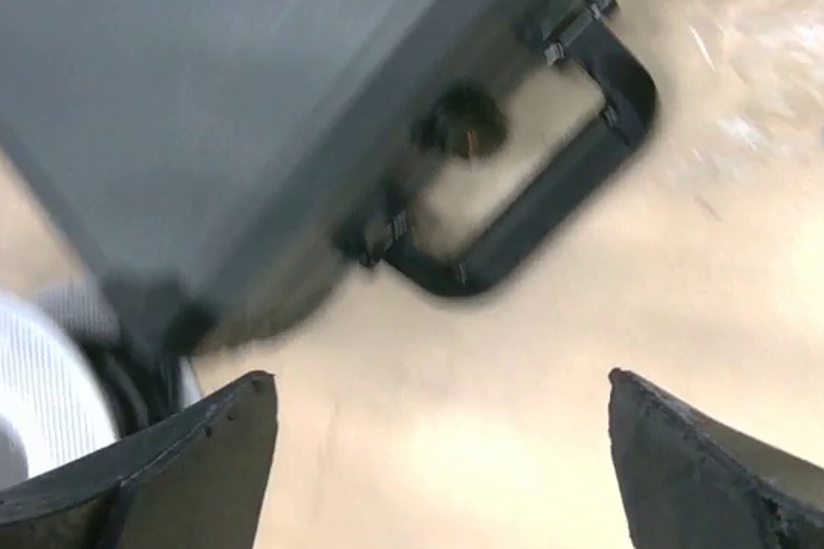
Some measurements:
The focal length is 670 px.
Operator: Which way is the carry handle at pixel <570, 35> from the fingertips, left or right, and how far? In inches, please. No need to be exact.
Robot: It comes to 2 inches right.
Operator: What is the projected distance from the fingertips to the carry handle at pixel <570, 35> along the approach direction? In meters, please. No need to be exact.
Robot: About 0.16 meters, forward only.
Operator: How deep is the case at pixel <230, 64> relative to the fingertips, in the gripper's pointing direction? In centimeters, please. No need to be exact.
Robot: Approximately 14 centimeters.
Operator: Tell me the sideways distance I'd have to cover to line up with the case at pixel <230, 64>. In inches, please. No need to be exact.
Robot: 3 inches left or so.
